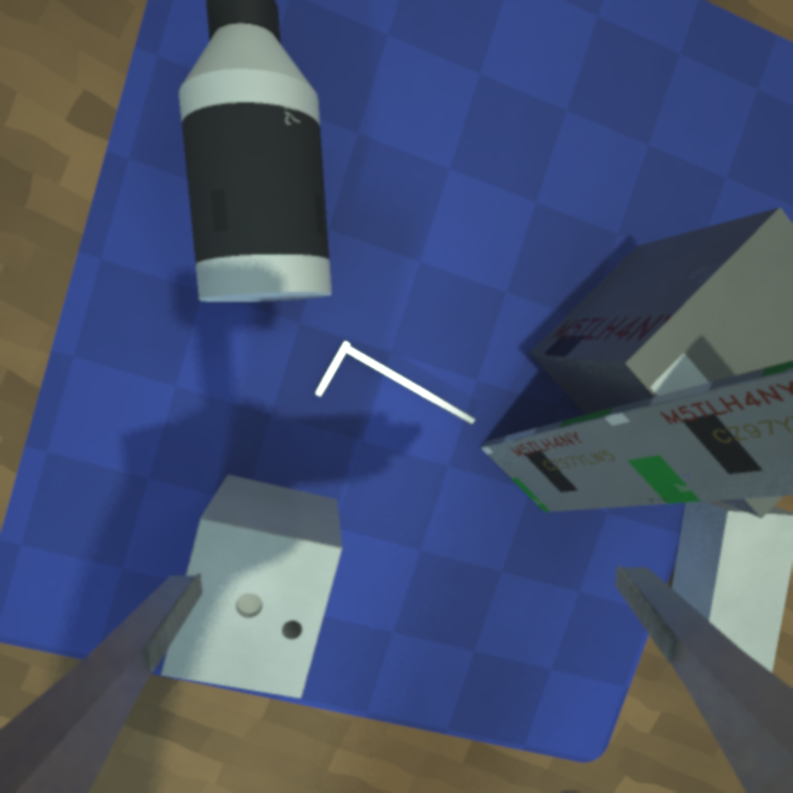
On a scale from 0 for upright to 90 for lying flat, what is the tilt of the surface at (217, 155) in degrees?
65
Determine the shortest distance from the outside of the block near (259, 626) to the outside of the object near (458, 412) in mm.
52
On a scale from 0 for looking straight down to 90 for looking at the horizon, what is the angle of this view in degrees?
10
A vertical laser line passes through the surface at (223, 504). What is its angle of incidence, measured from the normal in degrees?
90
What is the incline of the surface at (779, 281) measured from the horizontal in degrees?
0
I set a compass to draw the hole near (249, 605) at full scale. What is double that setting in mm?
11
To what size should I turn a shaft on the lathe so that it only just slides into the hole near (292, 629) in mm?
9
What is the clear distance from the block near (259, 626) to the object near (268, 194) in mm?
88
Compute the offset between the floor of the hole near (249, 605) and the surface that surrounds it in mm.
4
